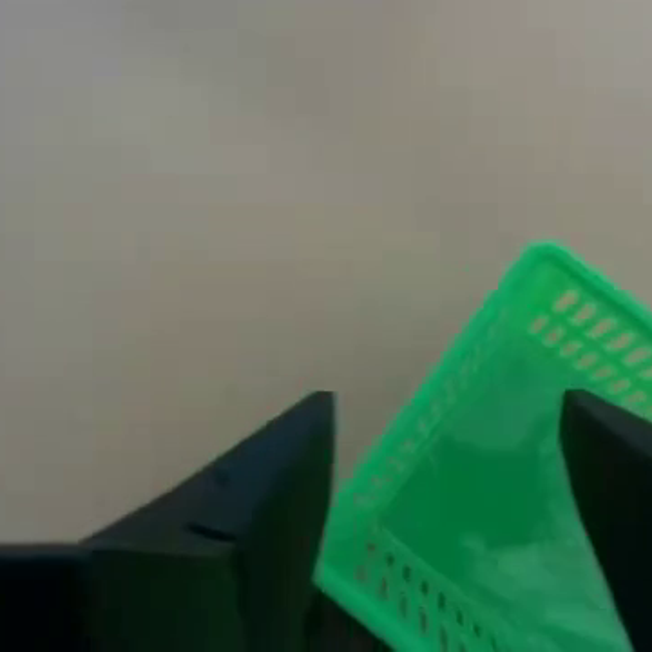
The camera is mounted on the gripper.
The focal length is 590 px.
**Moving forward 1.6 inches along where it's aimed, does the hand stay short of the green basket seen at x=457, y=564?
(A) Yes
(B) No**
(A)

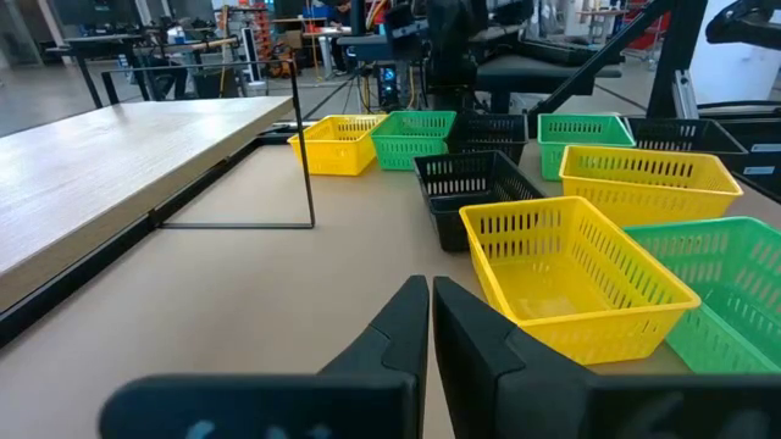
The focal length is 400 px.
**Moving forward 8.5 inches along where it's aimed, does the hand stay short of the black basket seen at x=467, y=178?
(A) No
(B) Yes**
(B)

